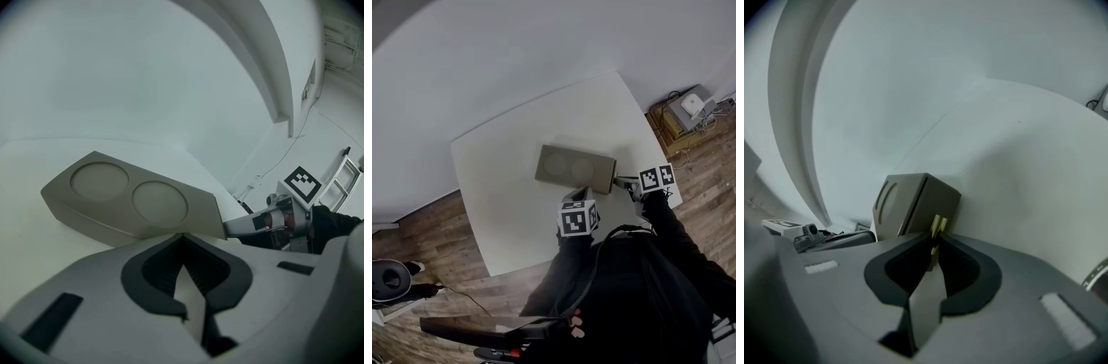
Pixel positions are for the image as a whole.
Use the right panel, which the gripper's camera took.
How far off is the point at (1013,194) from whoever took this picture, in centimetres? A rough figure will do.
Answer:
~10 cm
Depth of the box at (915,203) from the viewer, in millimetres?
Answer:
~121 mm
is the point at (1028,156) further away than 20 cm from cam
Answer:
no
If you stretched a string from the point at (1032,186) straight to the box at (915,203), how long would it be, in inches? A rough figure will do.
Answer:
~5 in
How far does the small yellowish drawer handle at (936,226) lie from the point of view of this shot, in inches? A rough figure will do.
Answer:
~4 in
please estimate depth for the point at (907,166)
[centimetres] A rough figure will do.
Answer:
~46 cm
